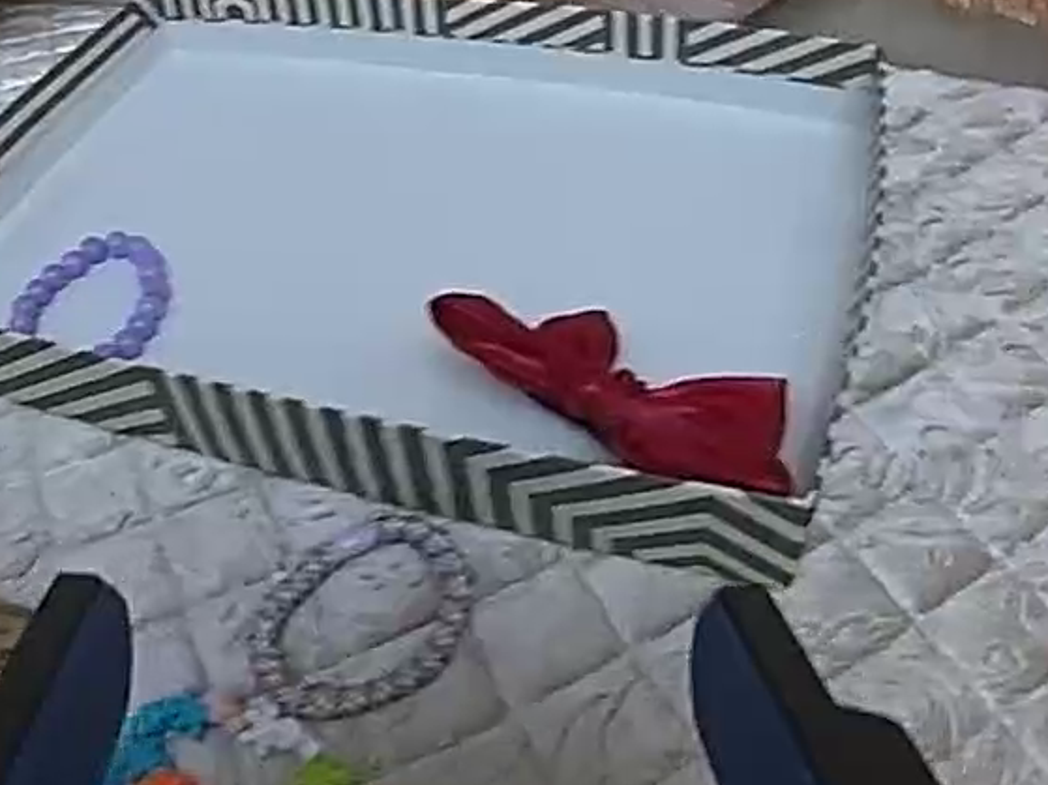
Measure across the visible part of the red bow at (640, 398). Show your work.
Real size ≈ 10.4 cm
Edges: (430, 319), (782, 452)
Size in the image = √((782 - 430)² + (452 - 319)²) = 376 px
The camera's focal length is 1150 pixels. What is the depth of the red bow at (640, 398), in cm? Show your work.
Distance = focal length · real size / size in the image = 1150 · 10.4 / 376 = 31.8 cm
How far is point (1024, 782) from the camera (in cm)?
22.2
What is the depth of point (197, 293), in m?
0.395
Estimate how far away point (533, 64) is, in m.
0.466
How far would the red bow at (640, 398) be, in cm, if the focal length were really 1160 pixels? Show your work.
Distance = focal length · real size / size in the image = 1160 · 10.4 / 376 = 32.1 cm
